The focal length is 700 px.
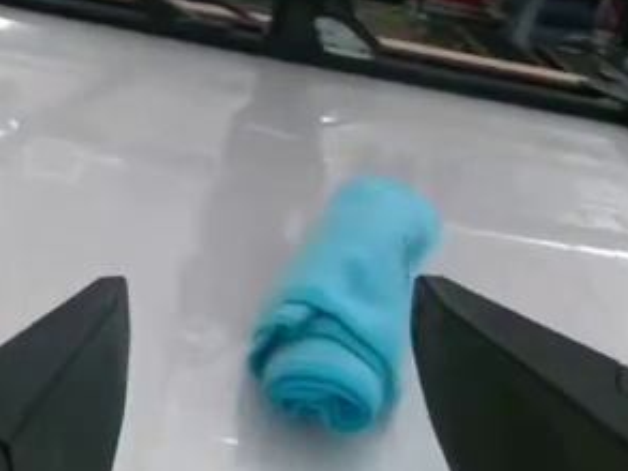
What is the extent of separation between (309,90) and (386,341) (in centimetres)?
39.9

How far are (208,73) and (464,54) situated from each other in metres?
0.33

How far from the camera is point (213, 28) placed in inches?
27.72

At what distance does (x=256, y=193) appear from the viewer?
465 mm

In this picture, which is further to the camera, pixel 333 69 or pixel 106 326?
pixel 333 69

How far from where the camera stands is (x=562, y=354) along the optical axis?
8.7 cm

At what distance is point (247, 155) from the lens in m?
0.51

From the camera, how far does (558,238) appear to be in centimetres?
51.1

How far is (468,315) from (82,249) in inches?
12.04

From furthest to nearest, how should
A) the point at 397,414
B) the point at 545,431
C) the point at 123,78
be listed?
the point at 123,78 > the point at 397,414 > the point at 545,431

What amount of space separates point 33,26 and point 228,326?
46.1cm

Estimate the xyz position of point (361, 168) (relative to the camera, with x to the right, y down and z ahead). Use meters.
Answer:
(0.033, -0.052, 0.536)

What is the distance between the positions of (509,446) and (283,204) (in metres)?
0.38

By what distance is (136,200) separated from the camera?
0.42 meters

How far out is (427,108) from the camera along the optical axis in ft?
2.28

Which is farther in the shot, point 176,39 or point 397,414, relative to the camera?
point 176,39

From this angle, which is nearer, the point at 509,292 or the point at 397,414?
the point at 397,414

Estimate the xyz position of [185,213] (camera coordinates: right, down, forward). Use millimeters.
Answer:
(-80, -14, 422)

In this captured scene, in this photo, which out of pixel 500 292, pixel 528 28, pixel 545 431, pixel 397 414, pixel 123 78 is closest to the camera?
pixel 545 431

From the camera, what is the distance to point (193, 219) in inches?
16.44

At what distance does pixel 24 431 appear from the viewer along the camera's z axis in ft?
0.20

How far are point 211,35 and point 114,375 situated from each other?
661 millimetres

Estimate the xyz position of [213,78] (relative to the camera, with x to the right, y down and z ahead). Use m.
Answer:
(-0.096, -0.148, 0.636)
